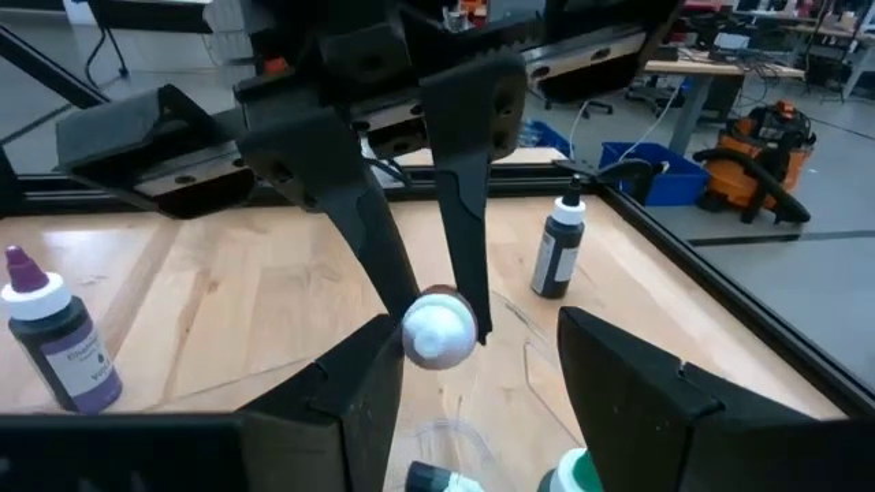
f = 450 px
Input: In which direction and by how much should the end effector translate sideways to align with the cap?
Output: 1.1 cm left
